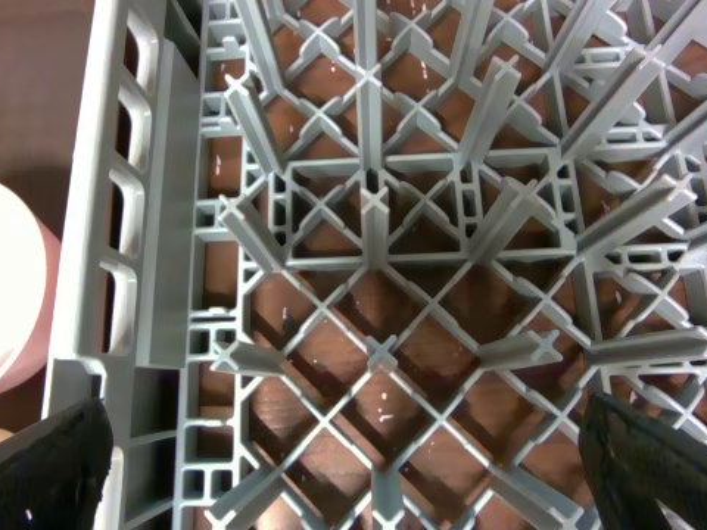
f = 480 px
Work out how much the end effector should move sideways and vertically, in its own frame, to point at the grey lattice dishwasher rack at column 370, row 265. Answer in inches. right: 0.6; down: 1.1
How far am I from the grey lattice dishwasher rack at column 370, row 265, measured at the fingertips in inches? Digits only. 5.8
